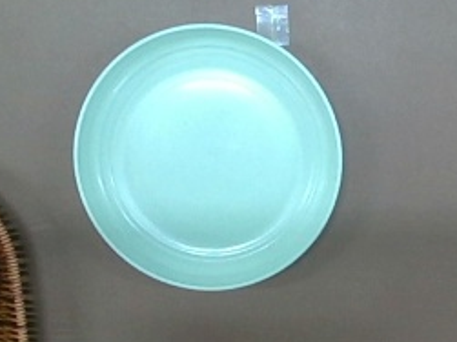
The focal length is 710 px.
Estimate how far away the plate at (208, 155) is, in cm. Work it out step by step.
Actual size ≈ 19.9 cm
Opposite edges: (73, 157), (341, 157)
Size in pixels = 341 − 73 = 268 px
Distance from the camera = focal length × actual size / size in pixels = 710 × 19.9 / 268 = 52.7 cm
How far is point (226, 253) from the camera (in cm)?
55.3
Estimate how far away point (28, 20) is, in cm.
52.9
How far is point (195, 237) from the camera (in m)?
0.553
